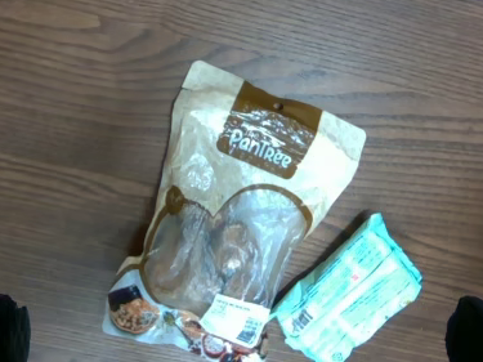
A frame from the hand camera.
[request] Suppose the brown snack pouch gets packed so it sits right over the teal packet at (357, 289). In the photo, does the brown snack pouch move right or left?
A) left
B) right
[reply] B
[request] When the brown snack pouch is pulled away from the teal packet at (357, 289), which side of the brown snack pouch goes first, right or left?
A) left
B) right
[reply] A
